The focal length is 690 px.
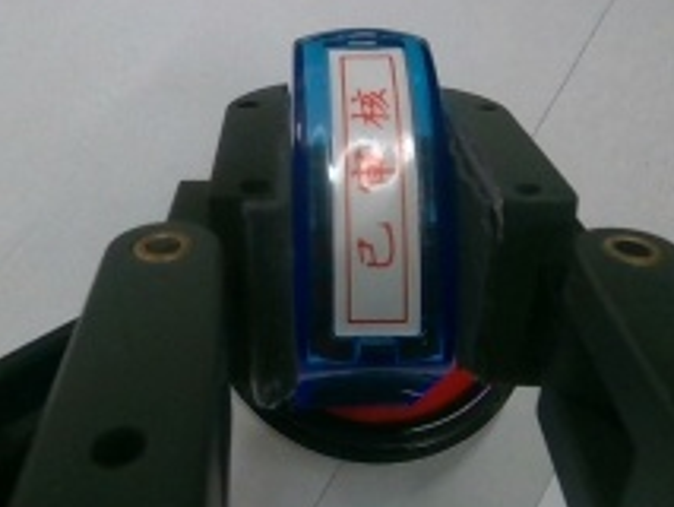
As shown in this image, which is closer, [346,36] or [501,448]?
[346,36]

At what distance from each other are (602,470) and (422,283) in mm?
33

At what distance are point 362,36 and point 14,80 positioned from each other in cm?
9.0

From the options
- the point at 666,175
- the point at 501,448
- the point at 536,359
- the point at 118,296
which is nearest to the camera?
the point at 118,296

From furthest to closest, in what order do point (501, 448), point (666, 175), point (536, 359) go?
point (666, 175) → point (501, 448) → point (536, 359)

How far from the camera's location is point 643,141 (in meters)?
0.174

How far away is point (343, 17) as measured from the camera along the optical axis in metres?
0.171

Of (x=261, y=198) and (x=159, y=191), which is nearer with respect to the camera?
(x=261, y=198)

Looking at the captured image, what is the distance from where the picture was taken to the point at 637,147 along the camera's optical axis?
17.3 cm

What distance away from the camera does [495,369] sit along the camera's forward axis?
0.309 feet

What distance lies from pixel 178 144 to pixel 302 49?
0.056m

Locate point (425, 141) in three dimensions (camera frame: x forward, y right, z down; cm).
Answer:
(9.9, 1.3, -1.6)

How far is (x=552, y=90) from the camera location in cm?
17.5

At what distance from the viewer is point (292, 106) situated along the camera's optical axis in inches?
4.10

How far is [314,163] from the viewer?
0.321 feet

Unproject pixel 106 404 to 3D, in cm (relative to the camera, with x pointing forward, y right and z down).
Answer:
(5.7, -1.9, 1.3)

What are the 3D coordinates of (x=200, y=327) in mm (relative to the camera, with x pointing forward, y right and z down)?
(66, -13, 7)

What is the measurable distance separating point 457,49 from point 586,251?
108 mm

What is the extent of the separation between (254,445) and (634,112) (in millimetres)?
125

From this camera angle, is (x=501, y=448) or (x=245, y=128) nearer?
(x=245, y=128)

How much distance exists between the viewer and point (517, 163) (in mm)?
92

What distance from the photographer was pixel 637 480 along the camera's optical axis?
6.6cm

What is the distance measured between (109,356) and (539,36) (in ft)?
0.506
